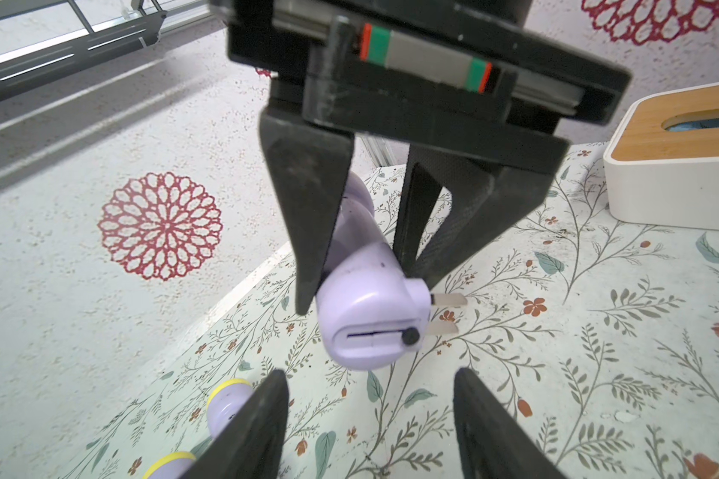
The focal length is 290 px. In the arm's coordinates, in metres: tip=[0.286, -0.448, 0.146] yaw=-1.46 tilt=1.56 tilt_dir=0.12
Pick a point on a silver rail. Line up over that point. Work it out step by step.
Silver rail: pixel (424, 58)
Spot straight below the gripper: (376, 382)
Offset right in the image ≈ 0.049 m
Offset up in the image ≈ 0.008 m
Image right, in the arm's axes = (cos(yaw), sin(yaw)) = (cos(-1.46), sin(-1.46)) = (0.111, -0.994)
Image up, in the arm's axes = (-sin(yaw), cos(yaw)) = (0.994, 0.111)
Move = offset right * image right + offset up * image up = 0.049 * (0.111, -0.994) + 0.008 * (0.994, 0.111) = (0.013, -0.048) m
Target = tip + move = (0.286, -0.448) + (0.013, -0.048) = (0.299, -0.496) m
Distance to move = sqrt(0.013^2 + (-0.048)^2) = 0.050 m
Already lined up (within 0.02 m)? 0.050 >= 0.02, so no
